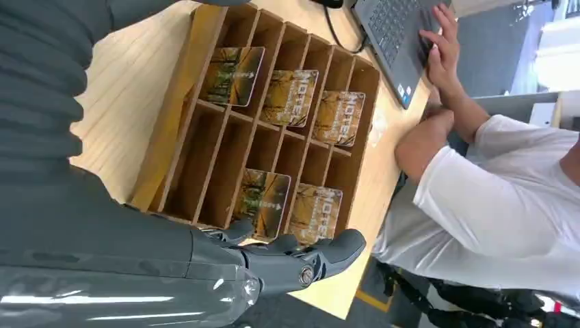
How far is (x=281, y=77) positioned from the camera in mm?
286

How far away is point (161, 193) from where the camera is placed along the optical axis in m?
0.240

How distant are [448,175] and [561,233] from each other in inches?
6.45

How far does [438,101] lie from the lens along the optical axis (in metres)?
0.638

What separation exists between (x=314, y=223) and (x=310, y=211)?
1.2 centimetres

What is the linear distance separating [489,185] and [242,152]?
0.407 metres

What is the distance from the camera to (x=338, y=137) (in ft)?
0.943

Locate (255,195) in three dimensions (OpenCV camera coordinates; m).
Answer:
(-0.032, 0.026, 0.269)

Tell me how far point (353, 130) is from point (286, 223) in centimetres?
10.7

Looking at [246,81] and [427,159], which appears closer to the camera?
[246,81]

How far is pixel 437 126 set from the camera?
1.782ft

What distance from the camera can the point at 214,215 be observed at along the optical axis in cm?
26.4

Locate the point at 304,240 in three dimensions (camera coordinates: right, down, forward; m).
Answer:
(0.013, 0.070, 0.277)

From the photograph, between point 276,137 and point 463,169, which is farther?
point 463,169

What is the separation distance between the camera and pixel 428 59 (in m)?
0.607

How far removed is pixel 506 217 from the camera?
44.5 cm

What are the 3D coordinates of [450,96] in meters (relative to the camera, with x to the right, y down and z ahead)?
(0.329, -0.143, 0.606)

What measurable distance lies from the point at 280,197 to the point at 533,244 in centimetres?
41.8

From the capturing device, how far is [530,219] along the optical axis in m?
0.434

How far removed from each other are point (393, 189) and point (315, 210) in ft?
1.104
